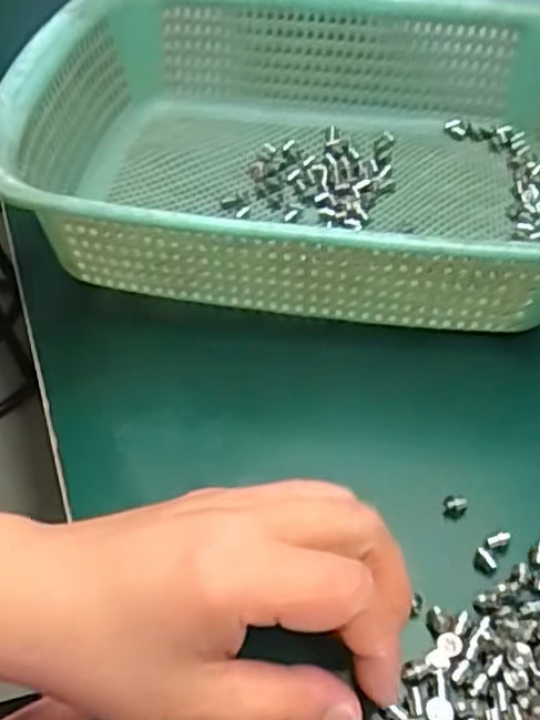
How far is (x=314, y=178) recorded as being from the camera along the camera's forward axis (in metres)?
0.442

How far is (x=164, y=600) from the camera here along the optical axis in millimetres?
209

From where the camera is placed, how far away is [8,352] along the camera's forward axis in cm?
139.6

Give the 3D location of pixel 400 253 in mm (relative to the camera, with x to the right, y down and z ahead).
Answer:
(54, -44, 314)

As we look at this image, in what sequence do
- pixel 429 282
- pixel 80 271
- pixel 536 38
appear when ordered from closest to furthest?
pixel 429 282, pixel 80 271, pixel 536 38

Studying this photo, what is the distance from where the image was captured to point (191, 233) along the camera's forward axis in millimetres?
318

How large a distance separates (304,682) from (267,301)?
17.7 centimetres

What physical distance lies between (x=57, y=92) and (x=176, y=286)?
0.416 feet

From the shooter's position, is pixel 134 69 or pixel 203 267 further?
pixel 134 69

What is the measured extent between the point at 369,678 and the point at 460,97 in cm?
35.3

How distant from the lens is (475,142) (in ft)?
1.501

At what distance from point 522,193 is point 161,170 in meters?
0.207

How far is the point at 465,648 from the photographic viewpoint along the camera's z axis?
263mm

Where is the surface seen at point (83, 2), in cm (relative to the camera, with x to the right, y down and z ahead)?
(-10.6, -20.2, 42.8)

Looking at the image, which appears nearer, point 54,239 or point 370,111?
point 54,239

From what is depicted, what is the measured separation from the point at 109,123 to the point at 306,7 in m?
0.134

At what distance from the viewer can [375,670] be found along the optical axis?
228mm

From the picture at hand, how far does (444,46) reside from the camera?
446mm

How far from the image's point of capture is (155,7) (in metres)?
0.450

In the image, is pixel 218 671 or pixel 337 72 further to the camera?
pixel 337 72

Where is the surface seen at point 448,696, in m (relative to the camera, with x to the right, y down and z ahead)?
(0.059, 0.111, 0.253)

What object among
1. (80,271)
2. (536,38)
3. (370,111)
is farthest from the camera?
(370,111)

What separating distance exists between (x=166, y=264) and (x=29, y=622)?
0.174 metres
